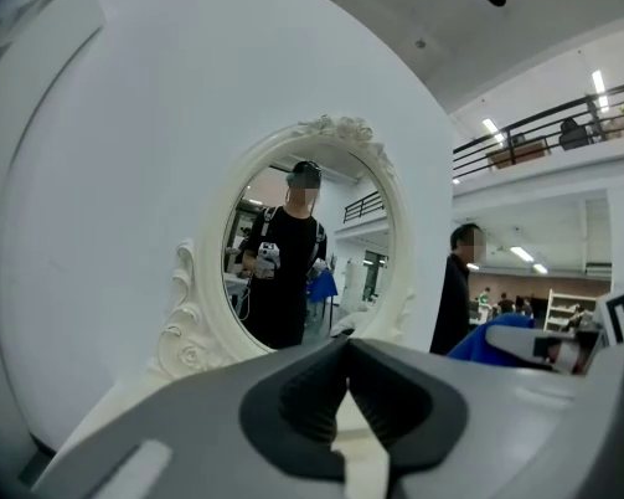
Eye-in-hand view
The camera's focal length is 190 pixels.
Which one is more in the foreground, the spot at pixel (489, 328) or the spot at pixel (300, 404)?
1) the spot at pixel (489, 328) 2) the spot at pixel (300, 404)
2
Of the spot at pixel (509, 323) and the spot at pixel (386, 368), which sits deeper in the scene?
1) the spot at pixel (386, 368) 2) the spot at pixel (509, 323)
2
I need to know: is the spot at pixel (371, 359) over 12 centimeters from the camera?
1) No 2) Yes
1
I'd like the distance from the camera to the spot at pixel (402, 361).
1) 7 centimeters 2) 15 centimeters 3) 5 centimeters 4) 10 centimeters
1
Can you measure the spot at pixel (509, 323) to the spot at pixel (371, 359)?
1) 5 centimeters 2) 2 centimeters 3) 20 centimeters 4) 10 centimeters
3
